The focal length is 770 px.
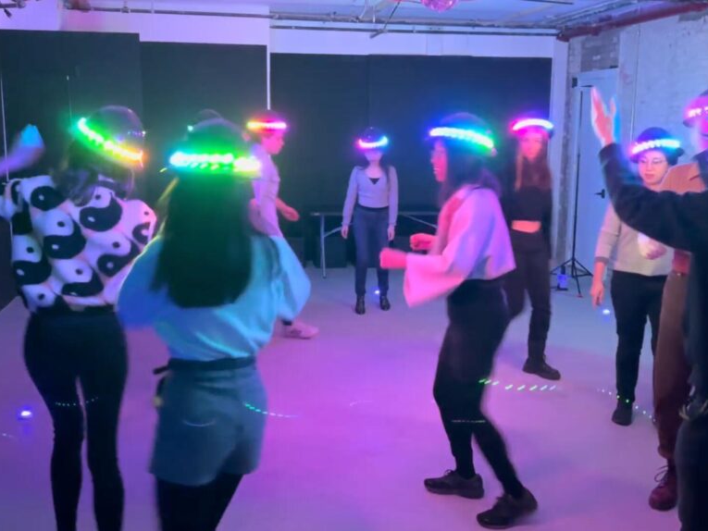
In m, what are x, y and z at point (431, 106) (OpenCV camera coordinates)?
(0.92, -1.87, 9.11)

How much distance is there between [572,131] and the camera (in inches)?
359

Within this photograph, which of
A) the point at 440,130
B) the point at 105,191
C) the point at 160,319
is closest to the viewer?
the point at 160,319

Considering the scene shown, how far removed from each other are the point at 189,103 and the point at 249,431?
23.0ft

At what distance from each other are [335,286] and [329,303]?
0.91 metres

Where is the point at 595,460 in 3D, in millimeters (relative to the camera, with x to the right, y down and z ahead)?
(1146, 924, 3649)

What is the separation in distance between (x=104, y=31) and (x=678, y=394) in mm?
6667

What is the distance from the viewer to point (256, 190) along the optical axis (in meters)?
4.82

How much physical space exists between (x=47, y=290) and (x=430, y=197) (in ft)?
23.9

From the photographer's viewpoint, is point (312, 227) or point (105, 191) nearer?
point (105, 191)

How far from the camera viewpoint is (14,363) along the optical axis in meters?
5.20

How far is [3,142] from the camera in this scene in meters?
7.05

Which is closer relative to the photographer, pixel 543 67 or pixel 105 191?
pixel 105 191

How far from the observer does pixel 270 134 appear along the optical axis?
17.5 feet

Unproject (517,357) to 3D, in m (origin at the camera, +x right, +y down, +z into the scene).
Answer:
(1.14, 0.64, 5.37)

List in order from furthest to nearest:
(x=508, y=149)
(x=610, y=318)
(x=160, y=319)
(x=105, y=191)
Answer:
1. (x=508, y=149)
2. (x=610, y=318)
3. (x=105, y=191)
4. (x=160, y=319)

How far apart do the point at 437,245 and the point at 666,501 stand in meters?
1.45

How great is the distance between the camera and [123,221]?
2416 mm

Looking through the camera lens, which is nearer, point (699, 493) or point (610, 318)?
point (699, 493)

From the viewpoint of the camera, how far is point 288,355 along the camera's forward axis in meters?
5.38

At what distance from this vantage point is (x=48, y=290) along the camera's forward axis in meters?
2.36

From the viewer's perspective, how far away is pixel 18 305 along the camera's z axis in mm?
6980

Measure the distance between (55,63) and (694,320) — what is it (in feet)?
21.6
